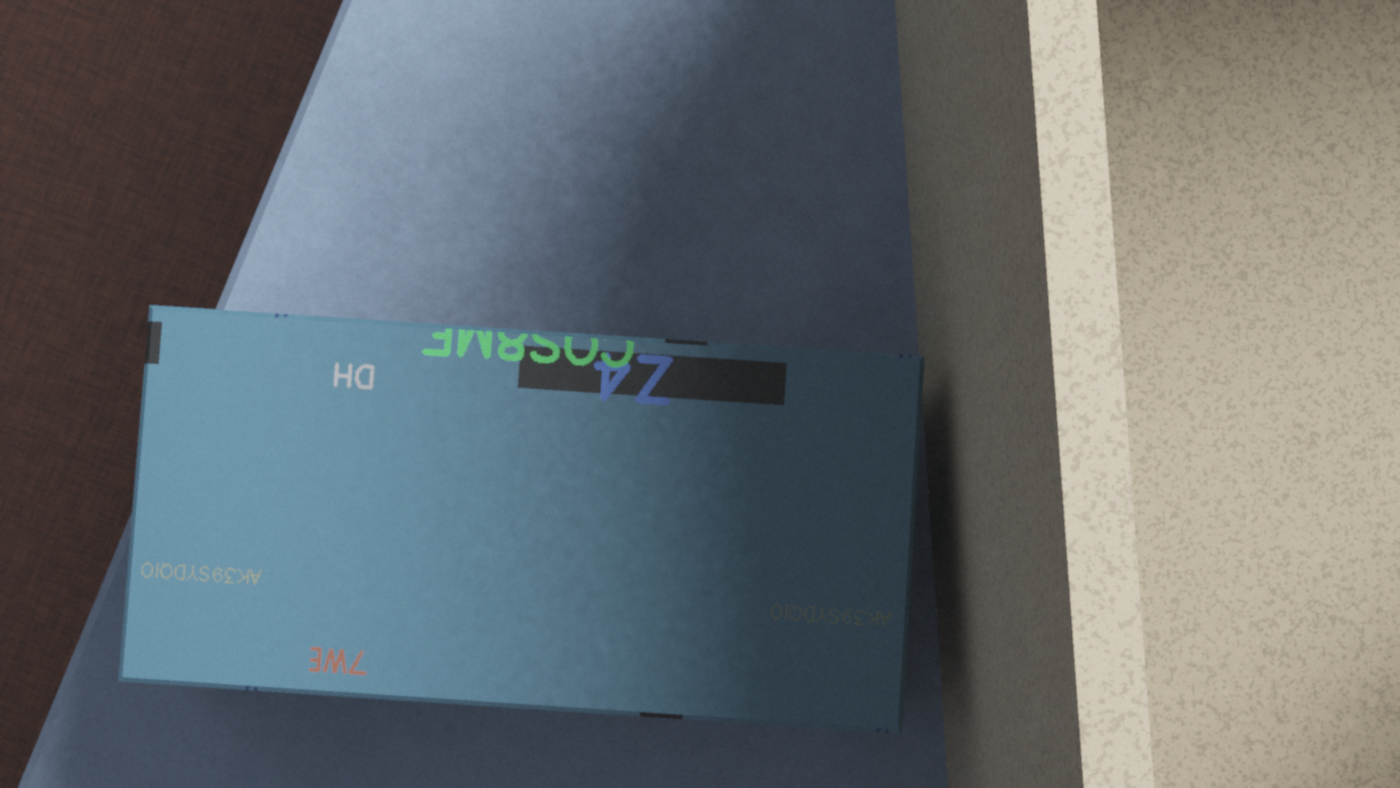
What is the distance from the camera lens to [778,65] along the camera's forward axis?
1.921ft

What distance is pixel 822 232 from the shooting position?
58.3 cm

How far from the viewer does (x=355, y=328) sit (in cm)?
50.5

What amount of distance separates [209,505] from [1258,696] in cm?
20.6

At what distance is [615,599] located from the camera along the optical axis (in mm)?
501

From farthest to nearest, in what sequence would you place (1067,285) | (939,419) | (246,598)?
(939,419) > (246,598) > (1067,285)

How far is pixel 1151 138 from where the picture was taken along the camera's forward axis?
22.87 inches

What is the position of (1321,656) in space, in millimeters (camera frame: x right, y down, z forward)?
(120, 51, 572)

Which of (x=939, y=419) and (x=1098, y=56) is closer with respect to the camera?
(x=1098, y=56)

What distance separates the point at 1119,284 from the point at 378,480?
160mm

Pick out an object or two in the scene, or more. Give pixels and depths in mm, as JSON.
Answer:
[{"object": "box", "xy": [523, 519], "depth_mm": 502}]

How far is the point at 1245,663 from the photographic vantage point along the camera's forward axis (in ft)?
1.876

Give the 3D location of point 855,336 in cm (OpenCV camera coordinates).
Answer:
(3.0, -1.1, 58.1)

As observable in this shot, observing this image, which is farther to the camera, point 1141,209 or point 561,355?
point 1141,209

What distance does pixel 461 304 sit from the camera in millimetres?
582

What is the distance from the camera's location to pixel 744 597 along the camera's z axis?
50.1cm

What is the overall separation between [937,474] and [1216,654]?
0.225 ft

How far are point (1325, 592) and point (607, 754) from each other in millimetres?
142
